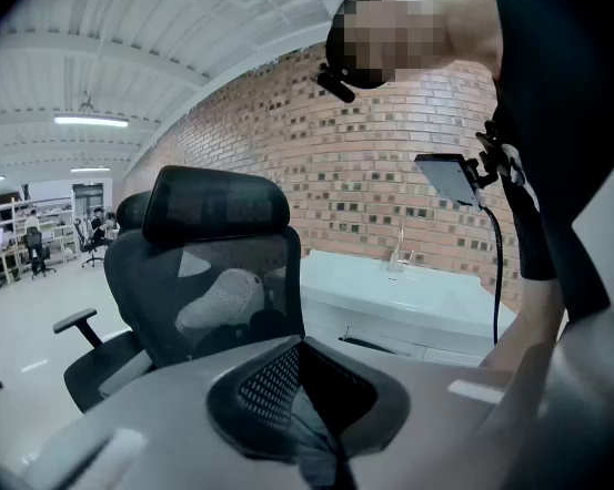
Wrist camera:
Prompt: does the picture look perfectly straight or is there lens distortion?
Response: there's strong wide-angle distortion, with straight lines bending and the corners going dark.

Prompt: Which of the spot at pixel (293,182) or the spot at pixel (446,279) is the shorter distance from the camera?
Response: the spot at pixel (446,279)

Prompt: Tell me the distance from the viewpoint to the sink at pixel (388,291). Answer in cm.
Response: approx. 61.9 cm

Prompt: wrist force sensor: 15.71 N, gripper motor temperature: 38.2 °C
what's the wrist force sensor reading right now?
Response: the wrist force sensor reads 15.71 N.

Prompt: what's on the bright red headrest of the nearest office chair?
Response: the headrest is actually black, not red, and nothing seems to be resting on it.

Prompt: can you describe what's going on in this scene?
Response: it's a big indoor workspace with a white ceiling, a brick wall and a black mesh office chair up close. a person in dark clothes is leaning in on the right near a white basin, with a device on a mount by their arm. further back on the left there are shelves, more chairs and some people.

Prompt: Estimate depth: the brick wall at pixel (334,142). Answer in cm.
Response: approx. 95.4 cm

